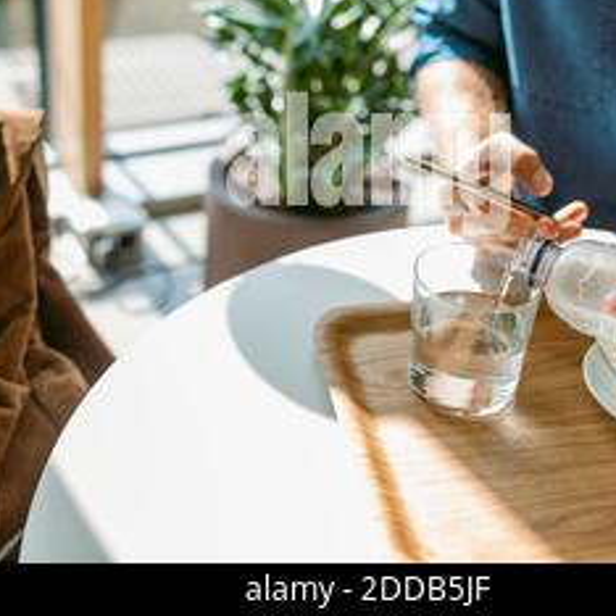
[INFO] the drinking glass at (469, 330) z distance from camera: 102.9 cm
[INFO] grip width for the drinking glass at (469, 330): 7.2 cm
